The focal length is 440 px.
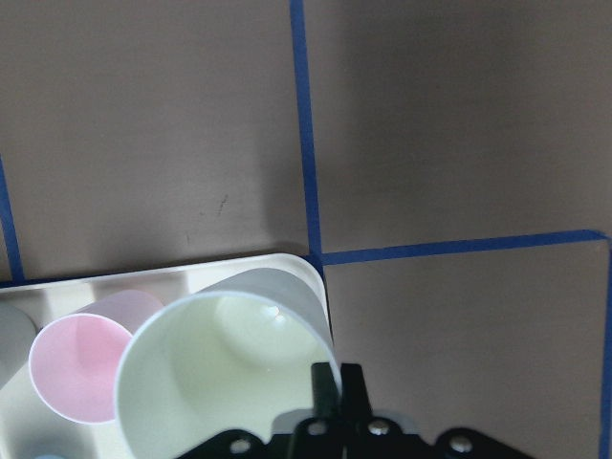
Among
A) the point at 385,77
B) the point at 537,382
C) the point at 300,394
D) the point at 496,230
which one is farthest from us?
the point at 537,382

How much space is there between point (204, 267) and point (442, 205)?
193 millimetres

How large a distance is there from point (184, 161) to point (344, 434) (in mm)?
267

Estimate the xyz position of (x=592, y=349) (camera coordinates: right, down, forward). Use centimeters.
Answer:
(23.8, 9.9, 37.0)

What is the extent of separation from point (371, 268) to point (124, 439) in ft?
0.77

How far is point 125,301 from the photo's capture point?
31.7cm

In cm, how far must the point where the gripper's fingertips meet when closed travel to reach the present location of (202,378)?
8.3

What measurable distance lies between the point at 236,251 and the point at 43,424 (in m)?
0.22

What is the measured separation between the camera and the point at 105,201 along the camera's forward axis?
0.34 meters

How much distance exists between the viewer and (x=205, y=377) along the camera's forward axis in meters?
0.21

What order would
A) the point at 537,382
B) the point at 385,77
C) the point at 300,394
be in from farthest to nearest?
the point at 537,382 > the point at 385,77 > the point at 300,394

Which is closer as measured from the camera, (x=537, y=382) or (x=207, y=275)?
(x=207, y=275)

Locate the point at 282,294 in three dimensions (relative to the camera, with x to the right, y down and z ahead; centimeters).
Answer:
(-1.0, 2.5, 17.7)

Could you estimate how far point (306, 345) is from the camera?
0.23 m

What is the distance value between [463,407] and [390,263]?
144 millimetres

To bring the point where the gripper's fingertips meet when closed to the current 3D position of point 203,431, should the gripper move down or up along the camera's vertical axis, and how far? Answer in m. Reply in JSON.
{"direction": "down", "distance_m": 0.029}

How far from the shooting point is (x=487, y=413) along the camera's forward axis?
14.99 inches

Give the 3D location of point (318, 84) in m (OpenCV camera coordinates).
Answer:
(0.008, -0.109, 0.330)

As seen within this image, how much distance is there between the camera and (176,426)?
0.597 feet

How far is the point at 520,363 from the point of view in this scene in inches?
14.65

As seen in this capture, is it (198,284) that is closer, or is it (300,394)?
(300,394)

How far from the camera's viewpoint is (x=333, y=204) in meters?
0.35

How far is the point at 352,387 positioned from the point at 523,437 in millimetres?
329

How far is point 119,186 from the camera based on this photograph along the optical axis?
13.45 inches

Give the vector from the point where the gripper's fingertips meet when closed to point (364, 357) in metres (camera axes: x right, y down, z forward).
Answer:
(0.035, 0.048, 0.210)

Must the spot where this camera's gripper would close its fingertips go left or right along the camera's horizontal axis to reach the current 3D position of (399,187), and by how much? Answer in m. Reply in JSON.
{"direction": "right", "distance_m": 0.058}

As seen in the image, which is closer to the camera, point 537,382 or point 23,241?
point 23,241
